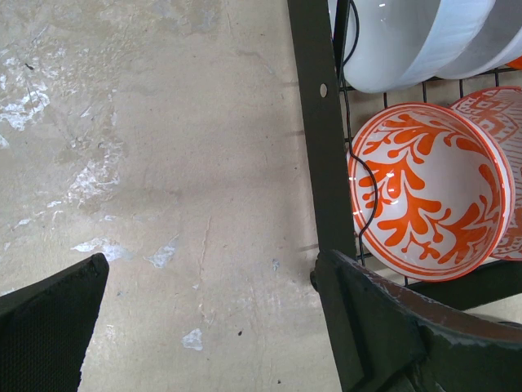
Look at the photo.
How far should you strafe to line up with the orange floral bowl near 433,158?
right by 5.9in

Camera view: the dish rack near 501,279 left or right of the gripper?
right

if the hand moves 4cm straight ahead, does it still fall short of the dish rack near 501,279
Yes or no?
yes

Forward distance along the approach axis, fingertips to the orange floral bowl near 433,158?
4.3in

